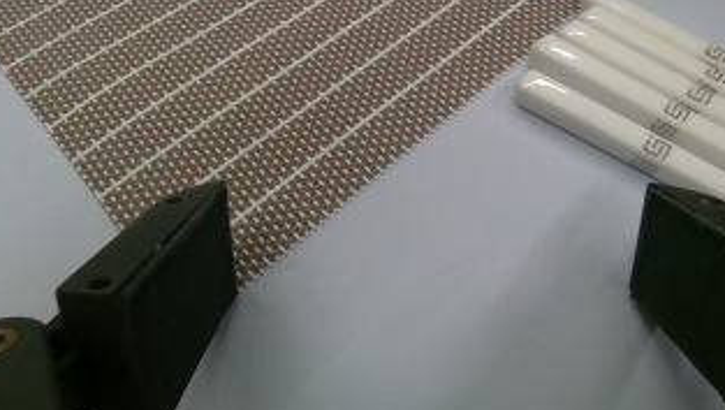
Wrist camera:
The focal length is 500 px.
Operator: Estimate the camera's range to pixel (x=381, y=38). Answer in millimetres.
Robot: 129 millimetres.
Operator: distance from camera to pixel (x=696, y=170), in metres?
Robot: 0.101 metres.
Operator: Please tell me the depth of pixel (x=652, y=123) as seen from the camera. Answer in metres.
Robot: 0.107 metres.
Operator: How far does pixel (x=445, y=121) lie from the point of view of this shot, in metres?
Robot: 0.117 metres.
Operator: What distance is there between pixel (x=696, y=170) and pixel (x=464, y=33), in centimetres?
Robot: 6.4 centimetres.
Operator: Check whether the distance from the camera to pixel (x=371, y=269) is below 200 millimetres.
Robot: Yes.
